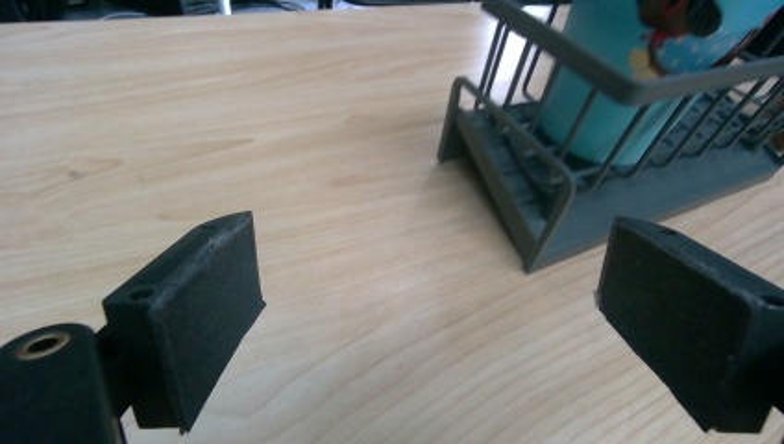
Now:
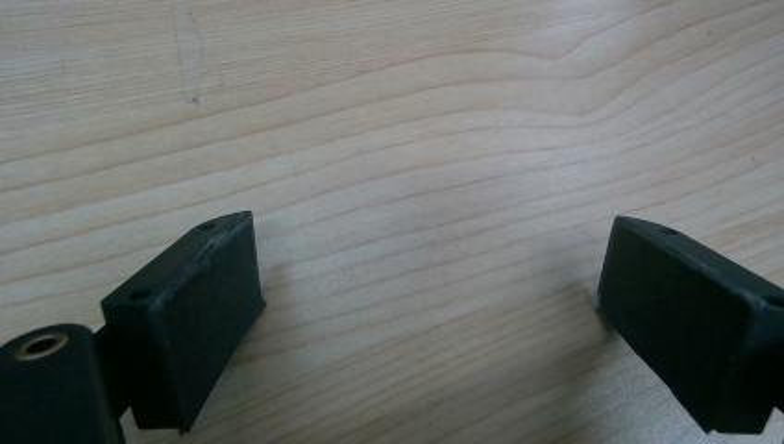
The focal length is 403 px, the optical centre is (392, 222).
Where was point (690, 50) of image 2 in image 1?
[381, 388]
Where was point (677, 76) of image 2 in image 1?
[362, 424]
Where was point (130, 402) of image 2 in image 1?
on the gripper
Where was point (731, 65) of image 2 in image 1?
[413, 404]
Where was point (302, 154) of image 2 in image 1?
out of view
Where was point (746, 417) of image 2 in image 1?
on the gripper
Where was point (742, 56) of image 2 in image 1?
[424, 392]
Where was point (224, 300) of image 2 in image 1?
on the gripper
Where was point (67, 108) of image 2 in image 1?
out of view
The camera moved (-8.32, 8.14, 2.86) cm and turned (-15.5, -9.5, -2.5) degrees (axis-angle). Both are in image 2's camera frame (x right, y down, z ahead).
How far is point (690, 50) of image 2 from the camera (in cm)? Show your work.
Same point in image 1: (381, 388)
Lens distortion: small
Corrected for the turn = (381, 388) rotated by (15.5, 9.5, 2.5) degrees = (442, 272)
Shift in x = 442 - 690 = -248 px
Pixels from centre = 442 - 392 = 50 px
Depth = (focal length * move right - pixels from centre * move ahead) / shift = (403 * (-8.32) - 50 * 2.86) / (-248) = (-3352.96 - 143) / (-248) = -3495.96 / (-248) = 14.1 cm
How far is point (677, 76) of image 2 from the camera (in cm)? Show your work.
Same point in image 1: (362, 424)
Lens distortion: small
Corrected for the turn = (362, 424) rotated by (15.5, 9.5, 2.5) degrees = (423, 301)
Shift in x = 423 - 677 = -254 px
Pixels from centre = 423 - 392 = 31 px
Depth = (focal length * move right - pixels from centre * move ahead) / shift = (403 * (-8.32) - 31 * 2.86) / (-254) = (-3352.96 - 88.66) / (-254) = -3441.62 / (-254) = 13.5 cm
